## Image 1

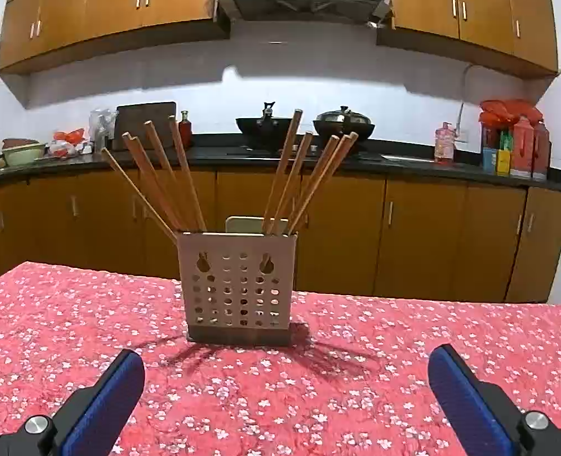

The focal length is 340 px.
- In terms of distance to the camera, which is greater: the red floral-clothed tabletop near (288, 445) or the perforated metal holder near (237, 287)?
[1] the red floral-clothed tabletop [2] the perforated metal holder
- 2
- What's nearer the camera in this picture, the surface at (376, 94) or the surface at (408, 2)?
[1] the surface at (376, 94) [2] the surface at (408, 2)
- 2
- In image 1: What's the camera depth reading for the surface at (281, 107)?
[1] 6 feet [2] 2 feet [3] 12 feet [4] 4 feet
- 1
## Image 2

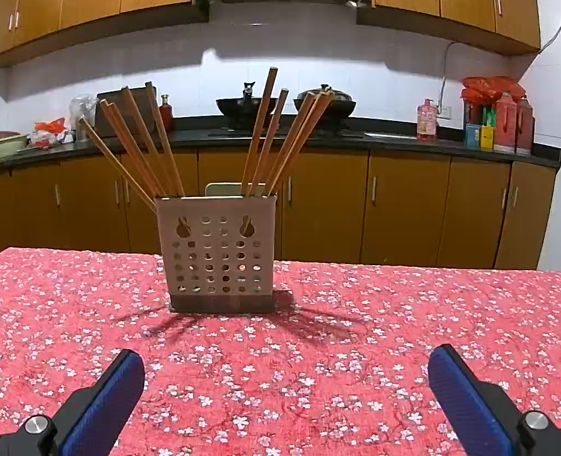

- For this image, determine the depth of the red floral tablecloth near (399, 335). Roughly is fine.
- 1 foot.
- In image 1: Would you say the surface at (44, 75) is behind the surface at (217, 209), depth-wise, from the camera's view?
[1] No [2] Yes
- 2
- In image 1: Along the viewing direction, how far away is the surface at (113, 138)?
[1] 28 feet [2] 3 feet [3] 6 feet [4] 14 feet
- 3
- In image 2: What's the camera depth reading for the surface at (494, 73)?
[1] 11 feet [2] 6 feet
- 2
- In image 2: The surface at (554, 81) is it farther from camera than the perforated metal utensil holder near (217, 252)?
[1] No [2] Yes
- 2
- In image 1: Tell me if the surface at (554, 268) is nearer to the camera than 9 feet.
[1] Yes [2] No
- 1
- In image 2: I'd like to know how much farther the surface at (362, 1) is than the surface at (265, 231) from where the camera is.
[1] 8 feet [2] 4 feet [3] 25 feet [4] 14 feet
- 2
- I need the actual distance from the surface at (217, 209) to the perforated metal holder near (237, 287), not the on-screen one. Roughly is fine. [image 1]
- 4 feet.
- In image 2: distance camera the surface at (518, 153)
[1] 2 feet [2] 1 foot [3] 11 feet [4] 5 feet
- 4
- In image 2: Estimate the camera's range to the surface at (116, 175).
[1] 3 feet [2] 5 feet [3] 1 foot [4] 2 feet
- 2
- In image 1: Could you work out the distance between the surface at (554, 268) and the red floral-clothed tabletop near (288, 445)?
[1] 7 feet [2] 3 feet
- 1
